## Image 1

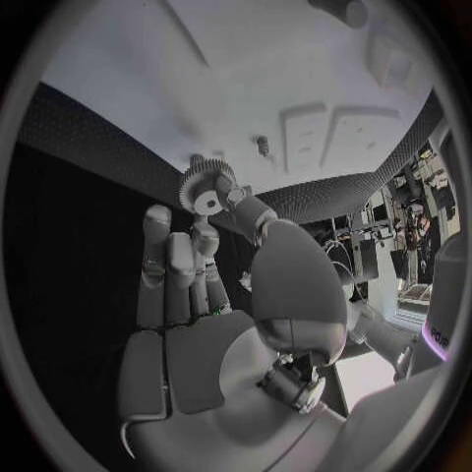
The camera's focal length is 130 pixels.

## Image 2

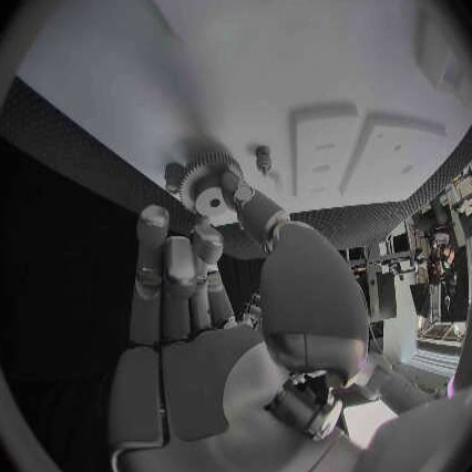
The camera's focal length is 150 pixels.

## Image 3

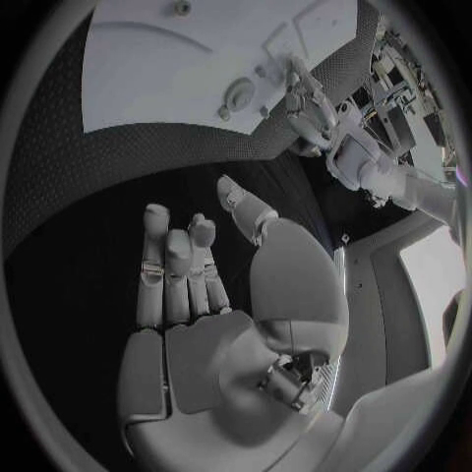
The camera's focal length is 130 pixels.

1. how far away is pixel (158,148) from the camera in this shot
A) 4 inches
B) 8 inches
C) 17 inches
B) 8 inches
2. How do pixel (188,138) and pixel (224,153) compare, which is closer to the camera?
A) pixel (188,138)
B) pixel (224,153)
A) pixel (188,138)
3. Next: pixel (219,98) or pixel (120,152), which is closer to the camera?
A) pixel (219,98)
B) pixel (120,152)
B) pixel (120,152)
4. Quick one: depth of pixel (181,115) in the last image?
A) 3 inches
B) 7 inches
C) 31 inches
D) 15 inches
B) 7 inches
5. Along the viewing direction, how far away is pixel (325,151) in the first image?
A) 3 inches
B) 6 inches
B) 6 inches
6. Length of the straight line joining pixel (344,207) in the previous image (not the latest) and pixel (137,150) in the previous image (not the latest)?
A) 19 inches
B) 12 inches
B) 12 inches
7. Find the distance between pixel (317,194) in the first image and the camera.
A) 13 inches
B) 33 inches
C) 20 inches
A) 13 inches
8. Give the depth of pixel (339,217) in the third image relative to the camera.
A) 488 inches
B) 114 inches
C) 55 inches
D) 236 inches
B) 114 inches
